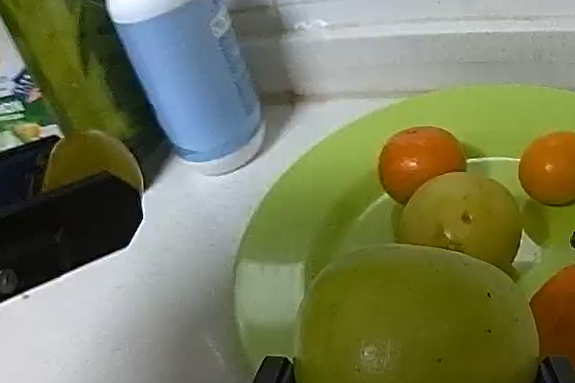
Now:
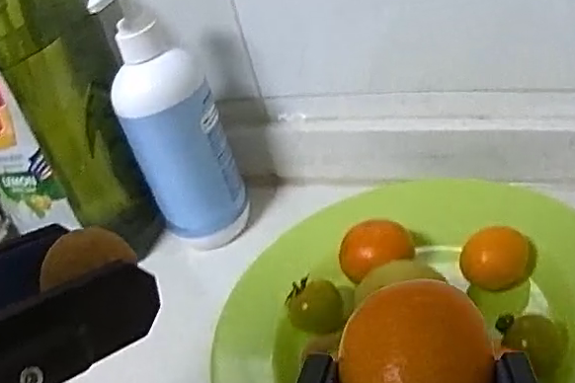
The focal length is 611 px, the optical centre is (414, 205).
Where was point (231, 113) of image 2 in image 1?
[243, 22]
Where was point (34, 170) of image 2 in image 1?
[19, 92]
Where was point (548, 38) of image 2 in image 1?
out of view
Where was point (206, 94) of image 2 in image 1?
out of view
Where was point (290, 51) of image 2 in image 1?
out of view
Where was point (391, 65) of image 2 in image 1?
out of view
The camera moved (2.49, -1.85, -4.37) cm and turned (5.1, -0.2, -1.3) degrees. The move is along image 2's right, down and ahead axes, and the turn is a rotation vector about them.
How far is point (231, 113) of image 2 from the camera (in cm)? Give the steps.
Match in image 1: (243, 22)
Lens distortion: too large to triangulate
Depth ~ 43.0 cm
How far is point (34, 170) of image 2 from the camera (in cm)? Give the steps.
Match in image 1: (19, 92)
Lens distortion: too large to triangulate
Depth ~ 32.5 cm
